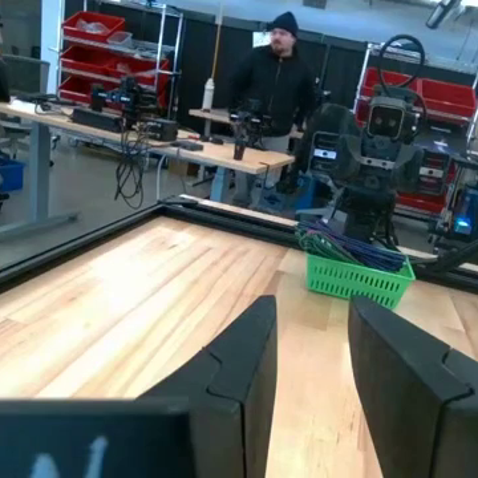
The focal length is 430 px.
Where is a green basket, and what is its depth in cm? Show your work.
Position in the image: (340, 279)
Endpoints: (307, 278), (406, 285)
Apparent span = √((406 - 307)² + (285 - 278)²) = 99 px
True span ≈ 13.5 cm
Distance = focal length · true span / apparent span = 430 · 13.5 / 99 = 58.6 cm
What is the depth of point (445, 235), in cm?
376.9
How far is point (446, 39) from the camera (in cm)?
469.3
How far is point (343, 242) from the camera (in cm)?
60.8
